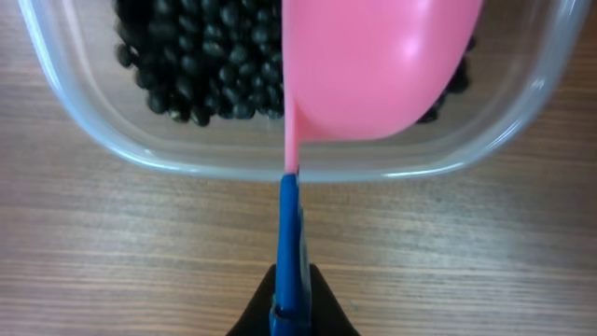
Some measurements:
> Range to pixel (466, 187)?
roughly 18.5 cm
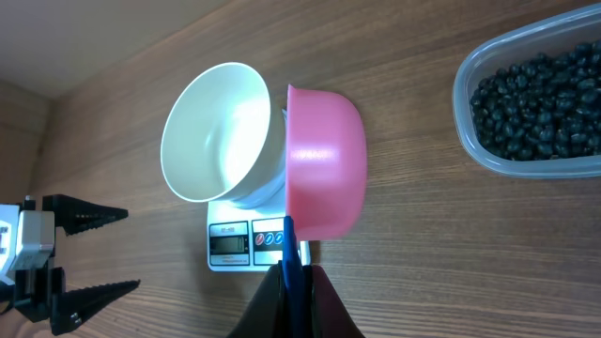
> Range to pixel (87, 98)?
roughly 77.5 cm
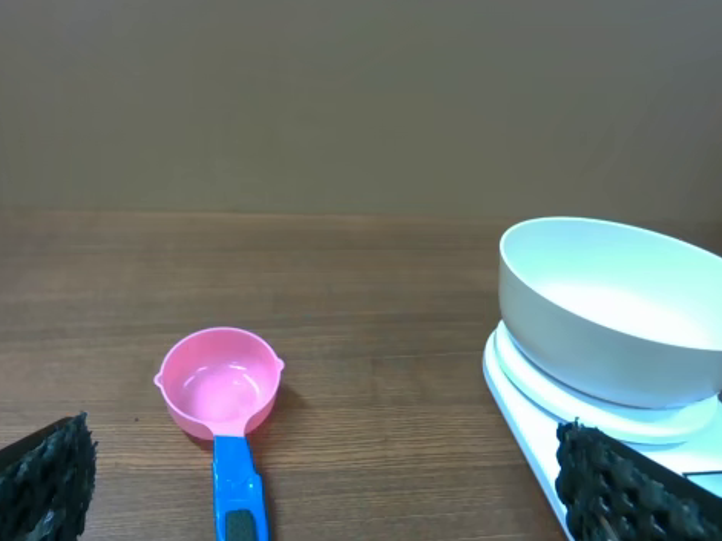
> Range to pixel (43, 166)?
roughly 54.9 cm
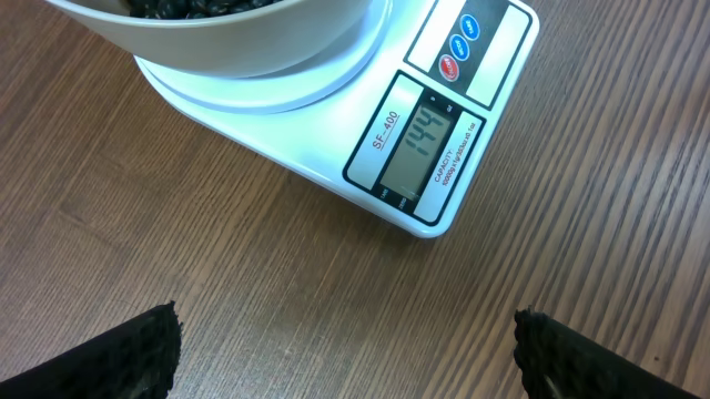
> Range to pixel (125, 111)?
roughly 20.7 cm
